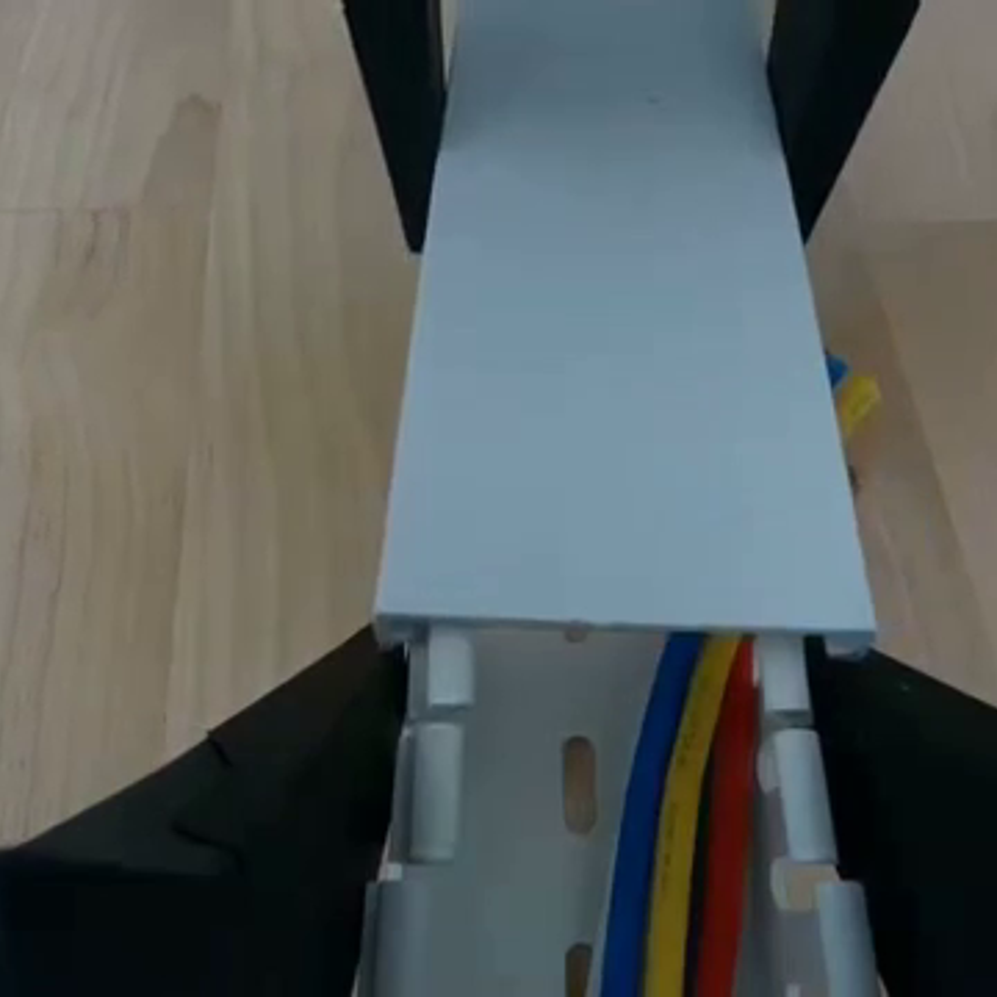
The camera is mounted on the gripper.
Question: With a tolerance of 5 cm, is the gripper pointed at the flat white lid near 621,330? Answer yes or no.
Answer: Yes.

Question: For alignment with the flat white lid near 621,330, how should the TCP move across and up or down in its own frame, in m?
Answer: 0.001 m right, 0.039 m up.

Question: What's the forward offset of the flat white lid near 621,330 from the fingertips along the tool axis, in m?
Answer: 0.005 m.

